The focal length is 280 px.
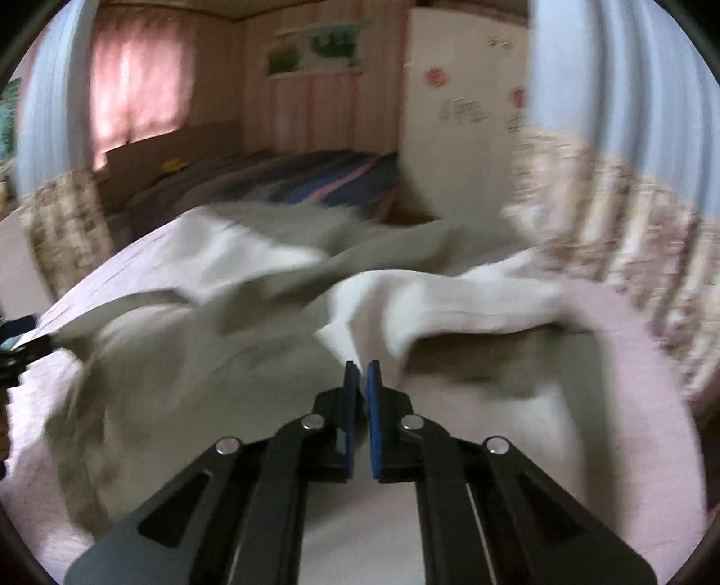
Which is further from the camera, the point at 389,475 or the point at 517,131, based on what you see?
the point at 517,131

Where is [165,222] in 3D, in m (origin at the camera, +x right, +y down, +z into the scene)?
(-1.397, -0.521, 1.578)

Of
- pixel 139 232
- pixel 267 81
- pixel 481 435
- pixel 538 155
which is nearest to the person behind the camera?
pixel 481 435

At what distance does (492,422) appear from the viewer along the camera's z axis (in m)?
0.174

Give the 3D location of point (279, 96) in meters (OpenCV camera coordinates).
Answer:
(-1.008, -2.470, 2.675)

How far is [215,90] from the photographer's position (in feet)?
7.837

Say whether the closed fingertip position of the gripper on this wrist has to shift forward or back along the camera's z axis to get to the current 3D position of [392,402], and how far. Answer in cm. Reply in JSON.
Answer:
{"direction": "back", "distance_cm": 3.5}

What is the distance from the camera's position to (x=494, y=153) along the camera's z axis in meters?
2.030

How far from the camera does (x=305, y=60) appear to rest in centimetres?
234.1

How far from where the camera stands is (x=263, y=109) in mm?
2809

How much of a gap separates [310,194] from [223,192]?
593 mm

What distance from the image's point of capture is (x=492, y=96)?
174.7 cm

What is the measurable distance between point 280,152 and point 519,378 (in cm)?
339.2

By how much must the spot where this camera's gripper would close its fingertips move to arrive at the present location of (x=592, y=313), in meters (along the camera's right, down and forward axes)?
(0.350, -0.010, 0.180)

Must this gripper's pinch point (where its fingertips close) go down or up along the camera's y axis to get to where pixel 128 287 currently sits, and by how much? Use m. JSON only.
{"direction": "up", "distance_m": 0.049}

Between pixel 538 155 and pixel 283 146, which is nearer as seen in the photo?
pixel 538 155

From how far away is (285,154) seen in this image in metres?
2.681

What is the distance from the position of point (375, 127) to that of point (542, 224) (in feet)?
9.517

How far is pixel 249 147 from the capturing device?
124.17 inches

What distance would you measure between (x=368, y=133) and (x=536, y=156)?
9.442 ft

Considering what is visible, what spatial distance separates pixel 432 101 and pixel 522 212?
2158 mm

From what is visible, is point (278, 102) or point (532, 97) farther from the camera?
point (278, 102)

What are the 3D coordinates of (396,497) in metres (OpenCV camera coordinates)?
(0.023, 0.126, 0.138)

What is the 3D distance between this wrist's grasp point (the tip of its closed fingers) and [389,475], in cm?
6.6

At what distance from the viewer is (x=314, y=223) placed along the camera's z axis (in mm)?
333

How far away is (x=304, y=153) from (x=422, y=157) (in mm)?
1271

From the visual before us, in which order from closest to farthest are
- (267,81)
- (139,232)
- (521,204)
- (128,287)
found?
(128,287)
(521,204)
(139,232)
(267,81)
